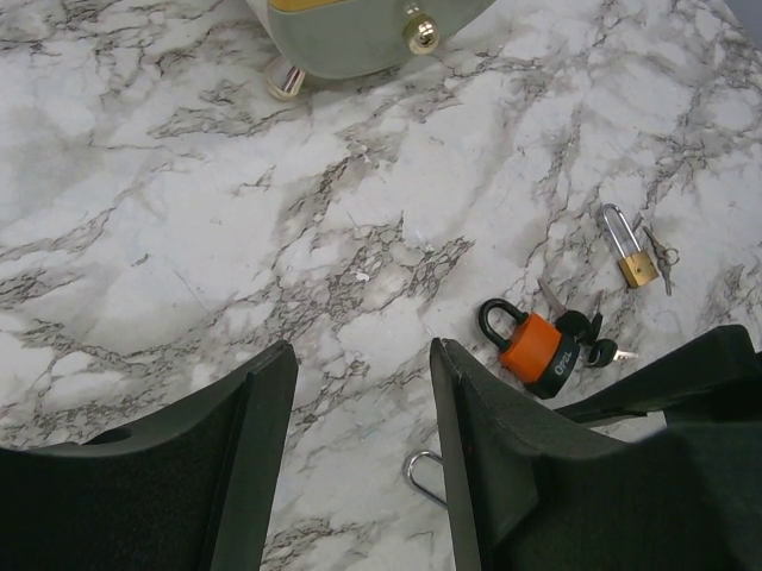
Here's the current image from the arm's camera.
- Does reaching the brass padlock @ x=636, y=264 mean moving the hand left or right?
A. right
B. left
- A. right
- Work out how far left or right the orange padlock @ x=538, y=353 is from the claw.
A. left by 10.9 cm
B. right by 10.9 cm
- B. right by 10.9 cm
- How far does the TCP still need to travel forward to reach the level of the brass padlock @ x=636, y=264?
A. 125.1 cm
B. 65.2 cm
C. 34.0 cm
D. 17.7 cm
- D. 17.7 cm
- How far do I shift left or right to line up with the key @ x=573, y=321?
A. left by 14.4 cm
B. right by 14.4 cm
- B. right by 14.4 cm
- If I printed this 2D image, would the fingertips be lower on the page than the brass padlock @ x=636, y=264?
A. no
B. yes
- B. yes
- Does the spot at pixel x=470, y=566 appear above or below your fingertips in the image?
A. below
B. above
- A. below
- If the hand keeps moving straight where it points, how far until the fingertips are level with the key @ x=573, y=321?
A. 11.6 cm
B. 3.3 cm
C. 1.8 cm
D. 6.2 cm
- A. 11.6 cm
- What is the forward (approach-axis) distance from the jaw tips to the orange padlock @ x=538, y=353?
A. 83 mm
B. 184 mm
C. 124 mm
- A. 83 mm
